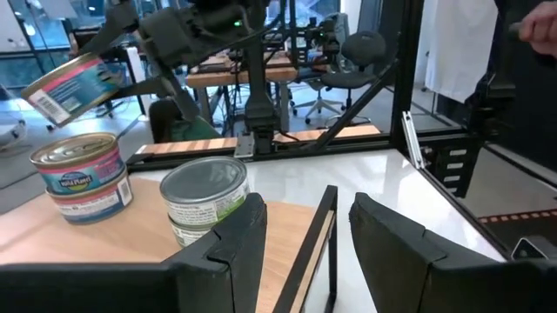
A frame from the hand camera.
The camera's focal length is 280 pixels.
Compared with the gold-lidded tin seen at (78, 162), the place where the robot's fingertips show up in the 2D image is lower.
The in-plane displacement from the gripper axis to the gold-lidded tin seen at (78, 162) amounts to 9.0 inches to the left and 1.9 inches down.
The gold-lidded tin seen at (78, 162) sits 11.7 inches from the gripper's fingertips.
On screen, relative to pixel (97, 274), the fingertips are higher.
